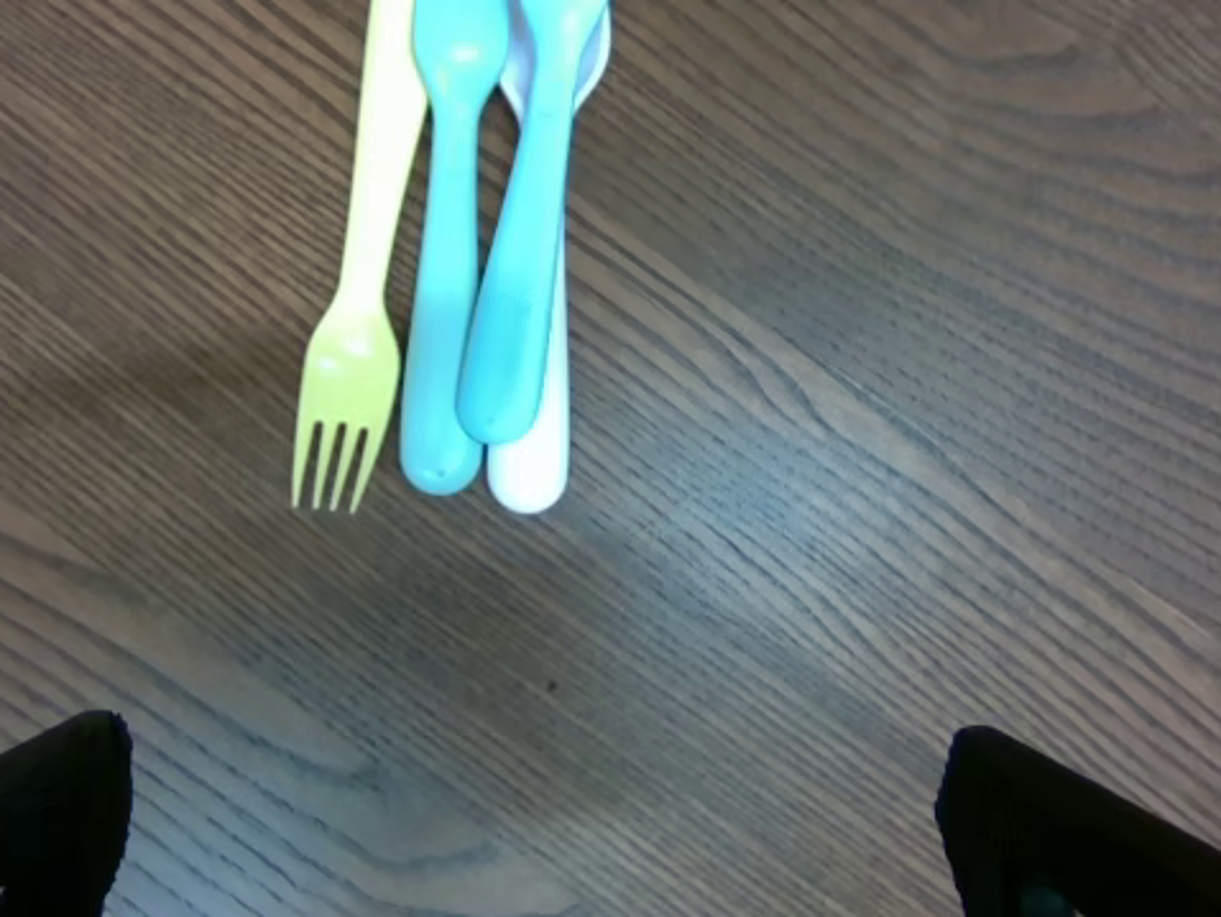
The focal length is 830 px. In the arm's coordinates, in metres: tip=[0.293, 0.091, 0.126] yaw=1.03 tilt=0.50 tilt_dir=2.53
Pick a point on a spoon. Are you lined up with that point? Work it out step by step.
Spoon: pixel (530, 461)
Where the gripper would land: (516, 605)
Gap right in the image ≈ 0.003 m
Gap up in the image ≈ 0.039 m
Image right, in the arm's axes = (cos(yaw), sin(yaw)) = (cos(1.03), sin(1.03)) = (0.515, 0.857)
Image up, in the arm's axes = (-sin(yaw), cos(yaw)) = (-0.857, 0.515)
Move = gap right × image right + gap up × image up = 0.003 × (0.515, 0.857) + 0.039 × (-0.857, 0.515) = (-0.032, 0.023) m
Target = tip + move = (0.293, 0.091) + (-0.032, 0.023) = (0.261, 0.114) m
Length of the move = √((-0.032)² + 0.023²) = 0.039 m
Lined up (within 0.02 m)? 0.039 ≥ 0.02, so no
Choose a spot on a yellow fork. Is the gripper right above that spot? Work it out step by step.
Yellow fork: pixel (353, 366)
Where the gripper would land: (516, 605)
Gap right in the image ≈ -0.044 m
Gap up in the image ≈ 0.064 m
Image right, in the arm's axes = (cos(yaw), sin(yaw)) = (cos(1.03), sin(1.03)) = (0.515, 0.857)
Image up, in the arm's axes = (-sin(yaw), cos(yaw)) = (-0.857, 0.515)
Move = gap right × image right + gap up × image up = -0.044 × (0.515, 0.857) + 0.064 × (-0.857, 0.515) = (-0.078, -0.005) m
Target = tip + move = (0.293, 0.091) + (-0.078, -0.005) = (0.215, 0.086) m
Length of the move = √((-0.078)² + (-0.005)²) = 0.078 m
Lined up (within 0.02 m)? 0.078 ≥ 0.02, so no
